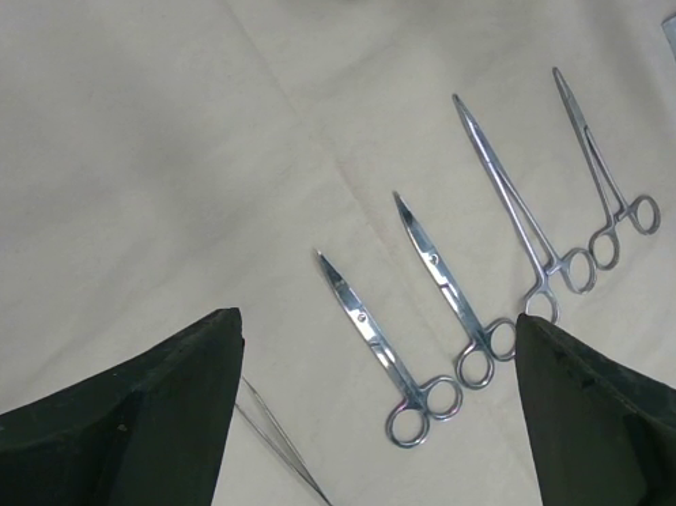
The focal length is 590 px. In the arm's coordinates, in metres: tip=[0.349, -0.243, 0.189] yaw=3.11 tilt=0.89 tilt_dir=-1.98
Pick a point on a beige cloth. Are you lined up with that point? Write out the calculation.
Beige cloth: pixel (124, 117)
Where the gripper would land if lowered vertically: (244, 266)
Error right in the picture: about -0.055 m
Error up in the picture: about 0.071 m
Picture right, in the arm's axes = (cos(yaw), sin(yaw)) = (cos(3.11), sin(3.11)) = (-1.000, 0.032)
Picture up, in the arm's axes = (-sin(yaw), cos(yaw)) = (-0.032, -1.000)
Move = error right * picture right + error up * picture up = -0.055 * (-1.000, 0.032) + 0.071 * (-0.032, -1.000) = (0.053, -0.073) m
Target = tip + move = (0.349, -0.243) + (0.053, -0.073) = (0.402, -0.316) m
Length of the move = sqrt(0.053^2 + (-0.073)^2) = 0.090 m
Lined up (within 0.02 m)? 0.090 >= 0.02, so no
